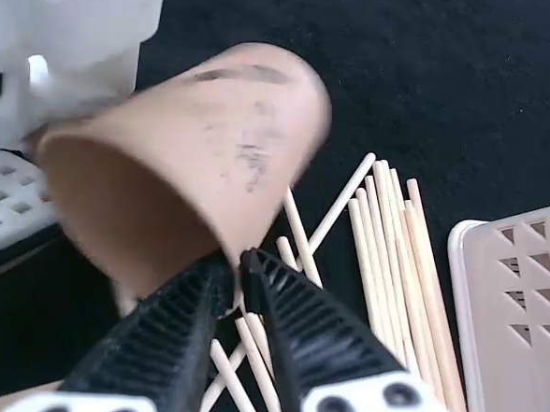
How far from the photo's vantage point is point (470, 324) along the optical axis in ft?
0.731

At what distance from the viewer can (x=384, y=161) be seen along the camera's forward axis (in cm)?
23.2

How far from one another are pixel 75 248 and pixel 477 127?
24.0 centimetres

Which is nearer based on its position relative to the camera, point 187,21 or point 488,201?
point 187,21

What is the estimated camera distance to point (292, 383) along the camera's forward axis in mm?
85

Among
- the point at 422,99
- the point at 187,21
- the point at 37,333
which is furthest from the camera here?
the point at 422,99

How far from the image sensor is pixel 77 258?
0.172 m

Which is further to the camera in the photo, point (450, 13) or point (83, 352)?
point (450, 13)

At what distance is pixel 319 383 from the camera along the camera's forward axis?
0.084m

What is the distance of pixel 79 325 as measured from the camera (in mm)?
167

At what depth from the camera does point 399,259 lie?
0.220 metres

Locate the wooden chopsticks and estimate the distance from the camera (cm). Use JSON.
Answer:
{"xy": [384, 240], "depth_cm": 21.9}

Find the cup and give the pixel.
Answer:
(189, 146)

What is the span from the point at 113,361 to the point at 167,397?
0.015m

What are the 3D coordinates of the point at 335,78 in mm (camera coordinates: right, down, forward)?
(34, -71, 238)

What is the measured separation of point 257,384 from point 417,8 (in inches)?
9.56

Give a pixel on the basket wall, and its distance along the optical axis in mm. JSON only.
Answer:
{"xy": [525, 314], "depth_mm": 198}

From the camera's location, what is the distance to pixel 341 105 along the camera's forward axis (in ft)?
0.772

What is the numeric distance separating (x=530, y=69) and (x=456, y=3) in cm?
7.2

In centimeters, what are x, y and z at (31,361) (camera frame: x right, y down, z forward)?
(-9.1, 5.8, 15.8)
